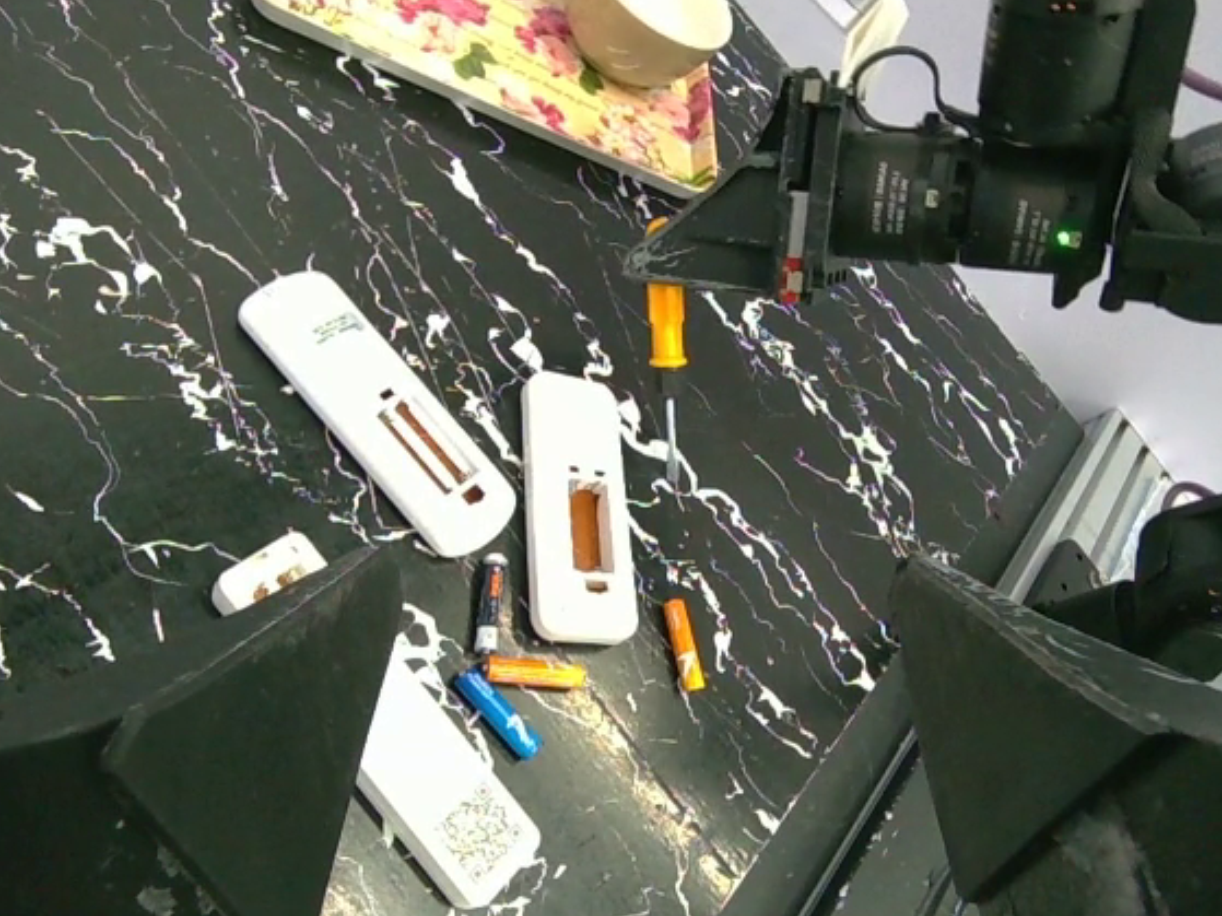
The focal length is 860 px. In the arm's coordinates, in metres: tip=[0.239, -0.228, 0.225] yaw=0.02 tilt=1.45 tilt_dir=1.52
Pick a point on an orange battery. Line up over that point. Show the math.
Orange battery: at (503, 672)
Where the gripper would land: (341, 786)
Error right in the image ~ 0.054 m
Error up in the image ~ 0.049 m
Image right, in the arm's axes = (cos(yaw), sin(yaw)) = (cos(0.02), sin(0.02)) = (1.000, 0.020)
Image up, in the arm's axes = (-sin(yaw), cos(yaw)) = (-0.020, 1.000)
Move = error right * image right + error up * image up = 0.054 * (1.000, 0.020) + 0.049 * (-0.020, 1.000) = (0.053, 0.050) m
New position = tip + move = (0.239, -0.228) + (0.053, 0.050) = (0.292, -0.178) m
Length of the move = sqrt(0.053**2 + 0.050**2) = 0.073 m
Lined up already (within 0.02 m)? 0.073 >= 0.02, so no
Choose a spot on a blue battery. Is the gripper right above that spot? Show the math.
Blue battery: at (508, 726)
Where the gripper would land: (341, 786)
Error right in the image ~ 0.058 m
Error up in the image ~ 0.028 m
Image right, in the arm's axes = (cos(yaw), sin(yaw)) = (cos(0.02), sin(0.02)) = (1.000, 0.020)
Image up, in the arm's axes = (-sin(yaw), cos(yaw)) = (-0.020, 1.000)
Move = error right * image right + error up * image up = 0.058 * (1.000, 0.020) + 0.028 * (-0.020, 1.000) = (0.057, 0.029) m
New position = tip + move = (0.239, -0.228) + (0.057, 0.029) = (0.296, -0.199) m
Length of the move = sqrt(0.057**2 + 0.029**2) = 0.064 m
Lined up (within 0.02 m)? 0.064 >= 0.02, so no
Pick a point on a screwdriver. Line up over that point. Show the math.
Screwdriver: at (663, 296)
Where the gripper would land: (341, 786)
Error right in the image ~ 0.097 m
Error up in the image ~ 0.233 m
Image right, in the arm's axes = (cos(yaw), sin(yaw)) = (cos(0.02), sin(0.02)) = (1.000, 0.020)
Image up, in the arm's axes = (-sin(yaw), cos(yaw)) = (-0.020, 1.000)
Move = error right * image right + error up * image up = 0.097 * (1.000, 0.020) + 0.233 * (-0.020, 1.000) = (0.092, 0.235) m
New position = tip + move = (0.239, -0.228) + (0.092, 0.235) = (0.331, 0.007) m
Length of the move = sqrt(0.092**2 + 0.235**2) = 0.252 m
Lined up already (within 0.02 m)? 0.252 >= 0.02, so no
